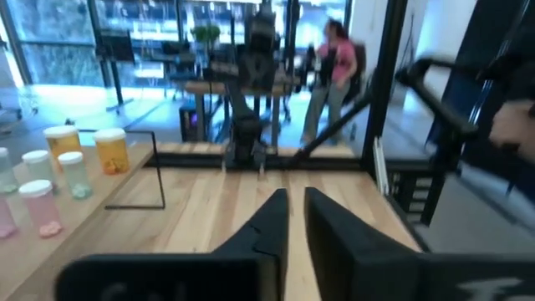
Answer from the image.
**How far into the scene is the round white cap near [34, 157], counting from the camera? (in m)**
0.353 m

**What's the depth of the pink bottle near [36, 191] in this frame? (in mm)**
277 mm

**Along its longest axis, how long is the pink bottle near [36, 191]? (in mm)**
65 mm

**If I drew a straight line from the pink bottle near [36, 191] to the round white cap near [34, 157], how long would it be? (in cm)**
10.8 cm

